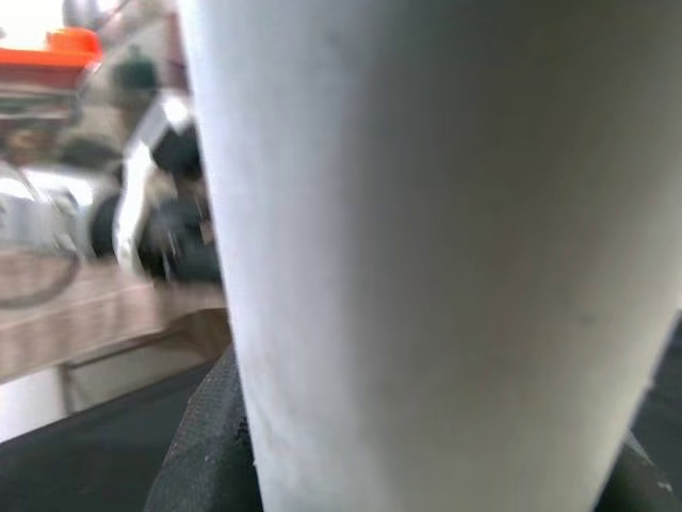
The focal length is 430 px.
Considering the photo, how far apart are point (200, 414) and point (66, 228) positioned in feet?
0.916

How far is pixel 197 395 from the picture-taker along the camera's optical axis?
74 millimetres

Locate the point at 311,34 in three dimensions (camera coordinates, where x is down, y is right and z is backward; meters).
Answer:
(-0.023, -0.003, -0.045)

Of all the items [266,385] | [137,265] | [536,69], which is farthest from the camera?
[137,265]

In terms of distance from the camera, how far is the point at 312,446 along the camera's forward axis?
0.064 m

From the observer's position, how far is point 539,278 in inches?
1.96

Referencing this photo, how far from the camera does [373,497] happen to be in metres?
0.064

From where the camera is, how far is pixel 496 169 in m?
0.045

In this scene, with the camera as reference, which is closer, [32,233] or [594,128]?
[594,128]

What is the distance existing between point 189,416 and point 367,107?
57mm

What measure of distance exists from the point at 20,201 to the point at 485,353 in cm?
33.9

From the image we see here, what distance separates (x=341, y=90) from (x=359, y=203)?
0.012 meters

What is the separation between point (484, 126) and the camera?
0.144 feet

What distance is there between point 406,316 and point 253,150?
0.090 ft

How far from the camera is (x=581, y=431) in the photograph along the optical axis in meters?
0.060

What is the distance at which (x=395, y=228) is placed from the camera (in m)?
0.049

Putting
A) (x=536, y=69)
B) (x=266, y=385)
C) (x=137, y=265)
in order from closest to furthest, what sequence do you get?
(x=536, y=69) < (x=266, y=385) < (x=137, y=265)

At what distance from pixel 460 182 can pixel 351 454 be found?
0.042 m

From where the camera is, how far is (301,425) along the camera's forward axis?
0.064 m

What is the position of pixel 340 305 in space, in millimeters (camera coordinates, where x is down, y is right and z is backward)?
(7, 0, -54)

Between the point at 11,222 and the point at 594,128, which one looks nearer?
the point at 594,128

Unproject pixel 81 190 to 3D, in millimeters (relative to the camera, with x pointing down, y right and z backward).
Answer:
(-42, -176, -290)

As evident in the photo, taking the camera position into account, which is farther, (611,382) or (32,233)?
(32,233)
